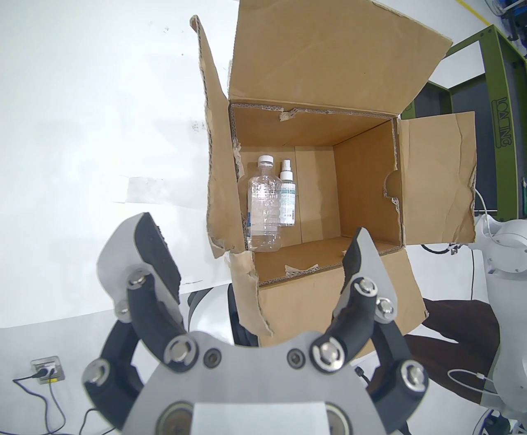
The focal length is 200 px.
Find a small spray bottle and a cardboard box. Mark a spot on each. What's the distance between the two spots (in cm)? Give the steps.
Small spray bottle: pixel (288, 190), depth ~ 39.0 cm
Cardboard box: pixel (322, 79), depth ~ 24.5 cm
Difference in the image plane ~ 12.5 cm
Depth difference = 39.0 - 24.5 = 14.5 cm
Straight-line distance = sqrt(difference in the image plane**2 + depth difference**2) = sqrt(12.5**2 + 14.5**2) = 19.1 cm
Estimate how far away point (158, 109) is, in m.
0.35
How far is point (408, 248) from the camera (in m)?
1.53
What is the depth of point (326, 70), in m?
0.23
